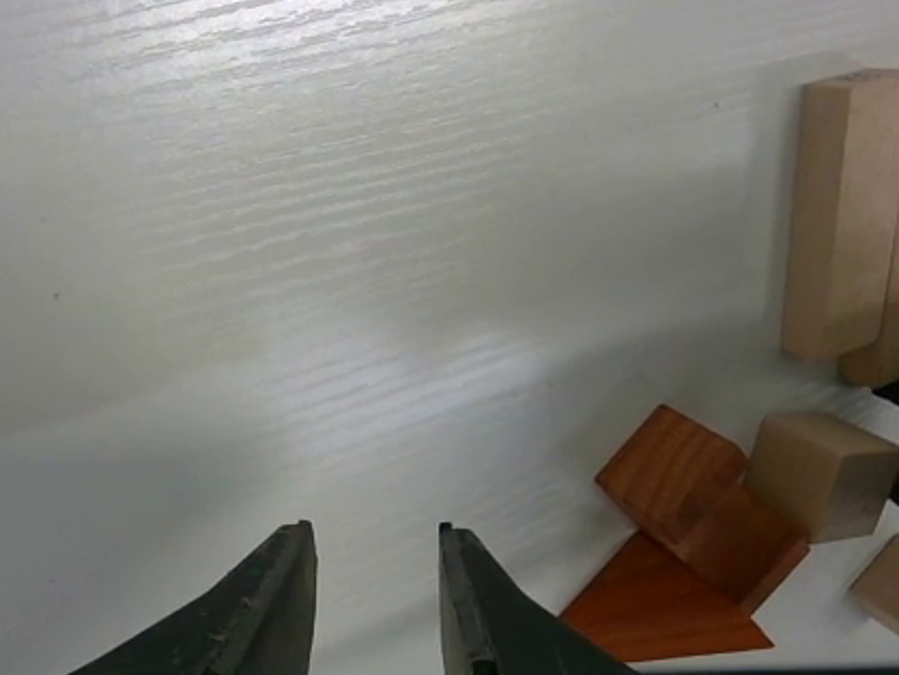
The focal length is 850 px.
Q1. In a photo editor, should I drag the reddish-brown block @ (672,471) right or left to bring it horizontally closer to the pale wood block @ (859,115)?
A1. Right

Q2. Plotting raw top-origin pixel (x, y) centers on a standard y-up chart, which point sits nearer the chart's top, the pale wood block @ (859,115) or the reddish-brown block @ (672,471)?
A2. The reddish-brown block

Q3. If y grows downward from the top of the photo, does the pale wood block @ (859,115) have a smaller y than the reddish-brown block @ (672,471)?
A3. Yes

